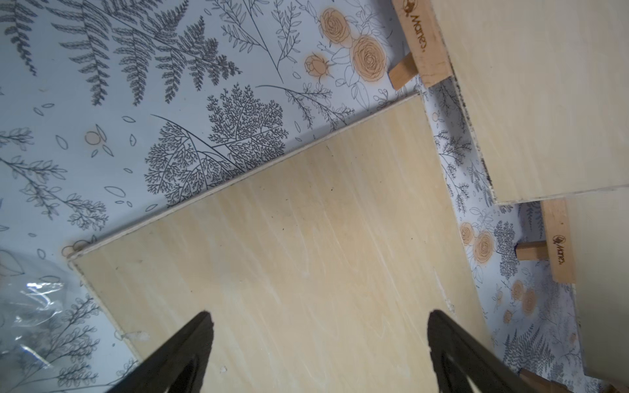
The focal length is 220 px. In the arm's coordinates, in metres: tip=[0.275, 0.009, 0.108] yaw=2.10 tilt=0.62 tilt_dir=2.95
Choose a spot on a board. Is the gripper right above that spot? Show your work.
Board: at (319, 258)
Spot straight below the gripper: (270, 260)
Offset right in the image ≈ 0.043 m
Offset up in the image ≈ -0.003 m
Image right, in the arm's axes = (cos(yaw), sin(yaw)) = (cos(2.10), sin(2.10)) = (-0.505, 0.863)
Image up, in the arm's axes = (-sin(yaw), cos(yaw)) = (-0.863, -0.505)
Move = offset right × image right + offset up × image up = 0.043 × (-0.505, 0.863) + (-0.003) × (-0.863, -0.505) = (-0.019, 0.039) m
Target = tip + move = (0.275, 0.009) + (-0.019, 0.039) = (0.256, 0.048) m
Distance to move = √((-0.019)² + 0.039²) = 0.043 m
Lined up (within 0.02 m)? 0.043 ≥ 0.02, so no
